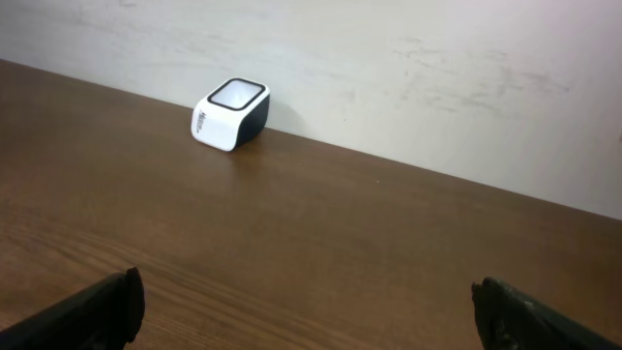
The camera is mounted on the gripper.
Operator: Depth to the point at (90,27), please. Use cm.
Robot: 66.5 centimetres
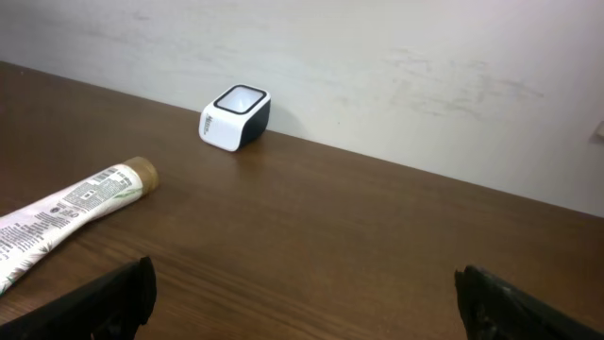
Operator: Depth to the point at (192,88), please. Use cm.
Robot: 67.8 centimetres
